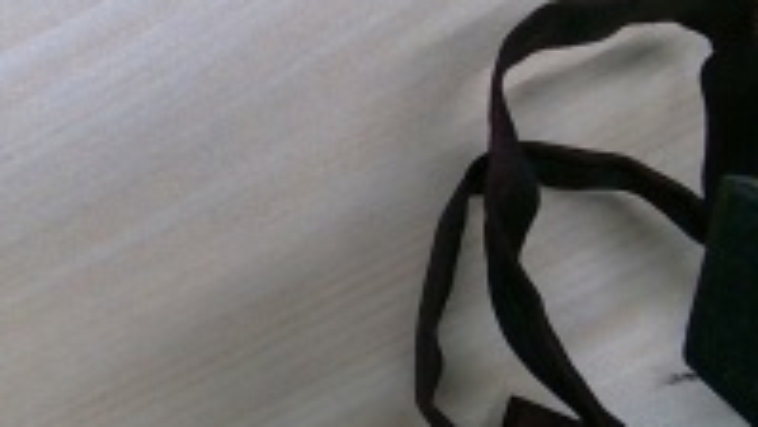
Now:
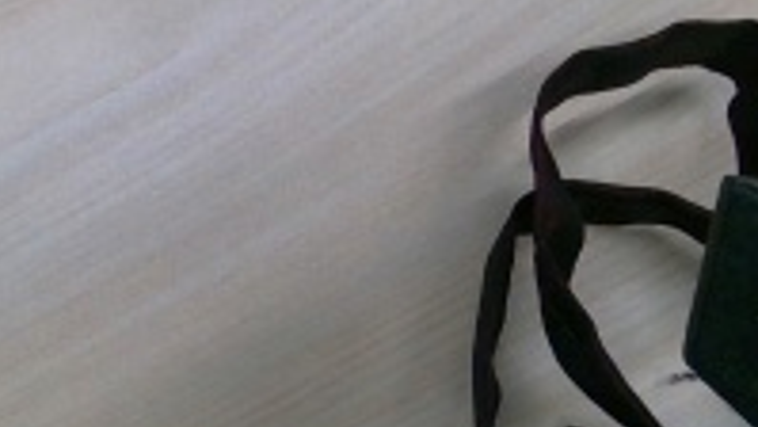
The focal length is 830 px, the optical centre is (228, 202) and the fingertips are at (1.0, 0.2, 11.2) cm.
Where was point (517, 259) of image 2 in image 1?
[469, 222]
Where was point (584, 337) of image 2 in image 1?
[530, 311]
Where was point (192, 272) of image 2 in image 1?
[131, 224]
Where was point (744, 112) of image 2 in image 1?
[717, 74]
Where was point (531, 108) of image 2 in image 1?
[493, 62]
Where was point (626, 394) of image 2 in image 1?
[566, 369]
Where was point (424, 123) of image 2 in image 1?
[381, 72]
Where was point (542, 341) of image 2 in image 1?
[488, 309]
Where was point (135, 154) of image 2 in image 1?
[74, 96]
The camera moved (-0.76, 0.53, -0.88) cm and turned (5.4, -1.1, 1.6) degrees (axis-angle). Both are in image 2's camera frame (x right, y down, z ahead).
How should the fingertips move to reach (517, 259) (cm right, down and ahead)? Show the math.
Match in image 1: (469, 222)
Lens distortion: small
Without the rotation = (469, 222) rotated by (-5.4, 1.1, -1.6) degrees = (490, 294)
Parallax in y = 294 − 259 = 35 px
Pixels from centre = 294 − 202 = 92 px
Depth = (focal length × move down − pixels from centre × move ahead) ÷ parallax = (830 × 0.53 − 92 × (-0.88)) ÷ 35 = (439.9 − (-80.96)) ÷ 35 = 520.86 ÷ 35 = 14.9 cm
Right of the camera = (x − centre x) × depth ÷ focal length = (517 − 228) × 14.9 ÷ 830 = 5.2 cm
Down from the camera = (y − centre y) × depth ÷ focal length = (259 − 202) × 14.9 ÷ 830 = 1.0 cm
Offset = (right, down, depth) − fingertips = (5.2, 1.0, 14.9) − (1.0, 0.2, 11.2) = (4.2, 0.8, 3.7) cm
Between the fingers? no
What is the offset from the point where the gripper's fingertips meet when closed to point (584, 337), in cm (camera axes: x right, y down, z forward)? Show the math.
Match in image 1: (530, 311)
Lens distortion: small
Without the rotation = (530, 311) rotated by (-5.4, 1.1, -1.6) degrees = (558, 384)
Parallax in y = 384 − 337 = 47 px
Pixels from centre = 384 − 202 = 182 px
Depth = (focal length × move down − pixels from centre × move ahead) ÷ parallax = (830 × 0.53 − 182 × (-0.88)) ÷ 47 = (439.9 − (-160.16)) ÷ 47 = 600.06 ÷ 47 = 12.8 cm
Right of the camera = (x − centre x) × depth ÷ focal length = (584 − 228) × 12.8 ÷ 830 = 5.5 cm
Down from the camera = (y − centre y) × depth ÷ focal length = (337 − 202) × 12.8 ÷ 830 = 2.1 cm
Offset = (right, down, depth) − fingertips = (5.5, 2.1, 12.8) − (1.0, 0.2, 11.2) = (4.5, 1.9, 1.6) cm
Between the fingers? no
